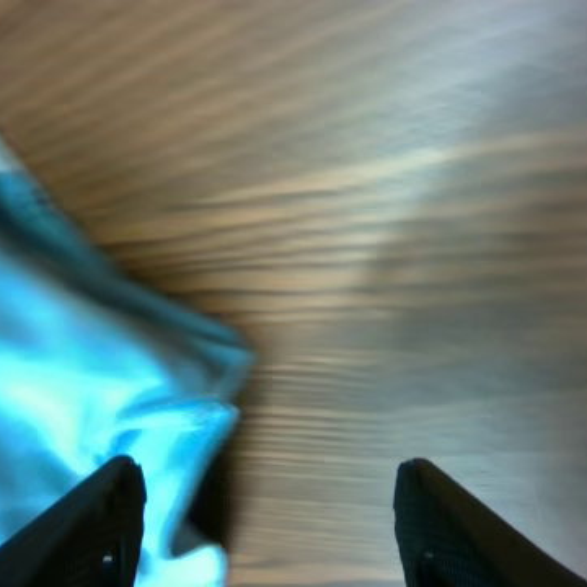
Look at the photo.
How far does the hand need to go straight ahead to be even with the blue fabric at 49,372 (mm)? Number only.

83

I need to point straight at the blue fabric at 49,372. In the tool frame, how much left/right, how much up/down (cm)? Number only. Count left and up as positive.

(7.7, -3.1)

